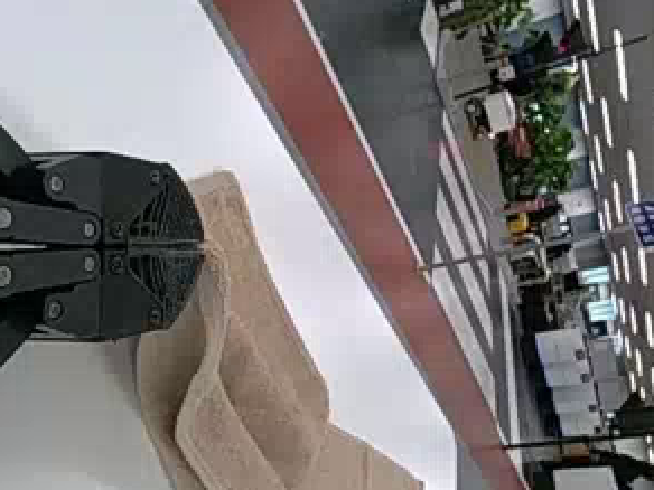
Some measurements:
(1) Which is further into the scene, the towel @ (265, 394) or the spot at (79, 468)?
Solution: The towel @ (265, 394).
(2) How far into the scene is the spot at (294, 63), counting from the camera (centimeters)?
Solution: 258.9 cm.
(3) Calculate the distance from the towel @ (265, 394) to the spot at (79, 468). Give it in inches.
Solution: 6.5 in.
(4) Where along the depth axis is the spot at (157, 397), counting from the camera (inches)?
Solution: 12.8 in.
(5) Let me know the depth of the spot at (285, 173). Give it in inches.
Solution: 21.7 in.
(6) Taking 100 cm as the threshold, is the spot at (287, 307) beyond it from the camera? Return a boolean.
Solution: False
